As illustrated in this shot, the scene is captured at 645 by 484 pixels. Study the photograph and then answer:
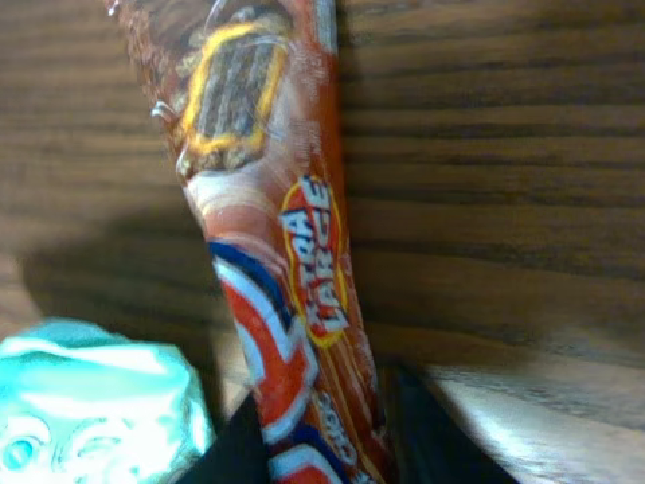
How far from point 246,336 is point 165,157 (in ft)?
0.201

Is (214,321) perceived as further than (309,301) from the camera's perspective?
Yes

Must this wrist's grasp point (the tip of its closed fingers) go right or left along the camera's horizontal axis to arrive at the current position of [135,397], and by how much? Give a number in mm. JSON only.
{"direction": "left", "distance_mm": 40}

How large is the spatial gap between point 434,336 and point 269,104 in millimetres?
63

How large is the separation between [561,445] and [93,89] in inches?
5.66

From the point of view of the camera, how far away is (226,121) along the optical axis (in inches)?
2.86

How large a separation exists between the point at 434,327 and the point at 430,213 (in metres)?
0.026

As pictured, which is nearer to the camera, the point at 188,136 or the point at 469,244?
the point at 188,136

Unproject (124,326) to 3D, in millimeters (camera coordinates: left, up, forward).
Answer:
(56, -24, 125)

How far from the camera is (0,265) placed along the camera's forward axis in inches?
5.28

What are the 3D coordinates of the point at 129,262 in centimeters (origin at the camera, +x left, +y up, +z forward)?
(5.3, -0.6, 12.1)

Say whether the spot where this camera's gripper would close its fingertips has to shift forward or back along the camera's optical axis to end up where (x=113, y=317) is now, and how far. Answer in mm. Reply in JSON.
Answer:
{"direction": "forward", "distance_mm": 30}

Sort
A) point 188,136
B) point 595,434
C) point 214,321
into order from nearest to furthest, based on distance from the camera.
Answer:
point 188,136
point 595,434
point 214,321

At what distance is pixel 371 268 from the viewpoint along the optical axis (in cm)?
10.2

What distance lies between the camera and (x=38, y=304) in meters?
0.132

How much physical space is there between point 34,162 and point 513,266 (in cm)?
13.0

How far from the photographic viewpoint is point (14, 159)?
0.414 feet

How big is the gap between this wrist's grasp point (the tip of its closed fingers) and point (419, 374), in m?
0.024

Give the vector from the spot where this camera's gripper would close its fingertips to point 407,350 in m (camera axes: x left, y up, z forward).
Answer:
(-0.019, 0.009, 0.007)

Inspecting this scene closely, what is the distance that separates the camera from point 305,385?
0.073 m

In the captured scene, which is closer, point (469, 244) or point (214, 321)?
point (469, 244)

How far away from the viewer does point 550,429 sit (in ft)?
0.316

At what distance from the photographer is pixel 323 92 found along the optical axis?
0.274ft

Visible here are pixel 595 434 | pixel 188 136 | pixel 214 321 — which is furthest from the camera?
pixel 214 321

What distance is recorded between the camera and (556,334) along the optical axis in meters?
0.093

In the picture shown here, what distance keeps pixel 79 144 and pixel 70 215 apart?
0.067 ft

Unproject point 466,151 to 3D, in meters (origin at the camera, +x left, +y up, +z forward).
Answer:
(-0.031, 0.019, 0.092)
